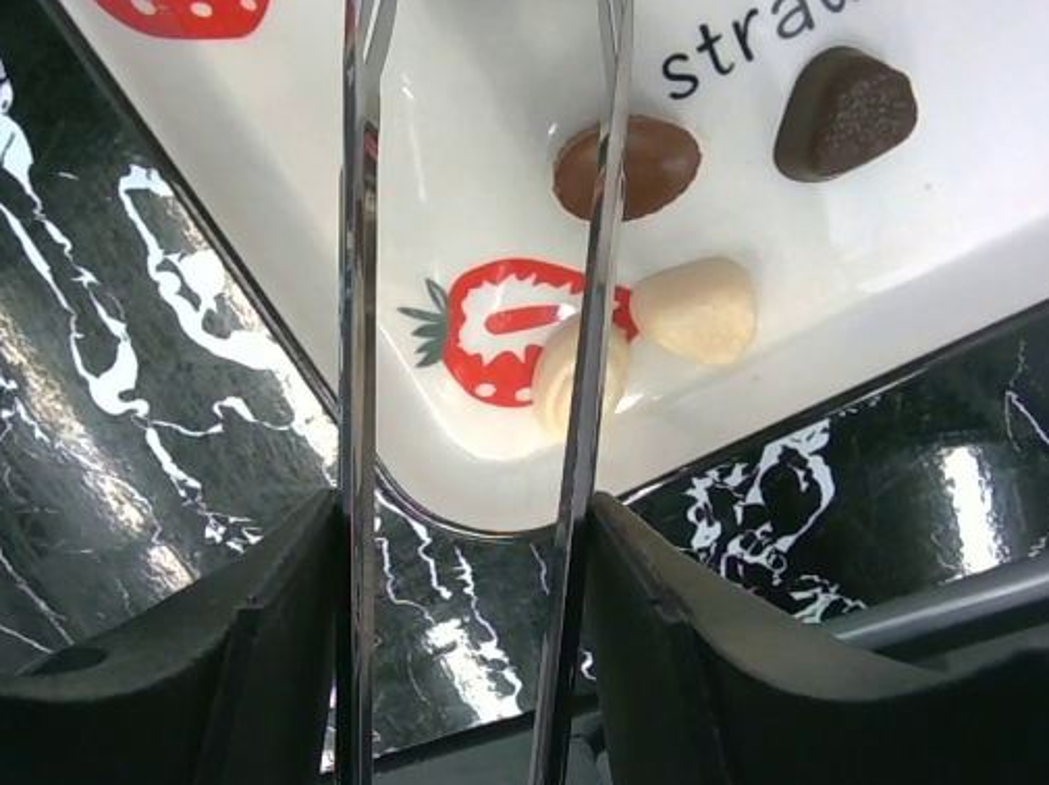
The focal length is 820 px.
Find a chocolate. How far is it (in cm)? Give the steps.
Pixel: (852, 111)
Edge pixels: (790, 103), (903, 141)
Size in pixels = √((903 − 790)² + (141 − 103)²) = 119 px
True size ≈ 2.9 cm
Distance from the camera = focal length × true size ÷ size in pixels = 820 × 2.9 ÷ 119 = 20.0 cm
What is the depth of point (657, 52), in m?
0.20
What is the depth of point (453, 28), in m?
0.20
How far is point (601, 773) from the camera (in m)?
0.32
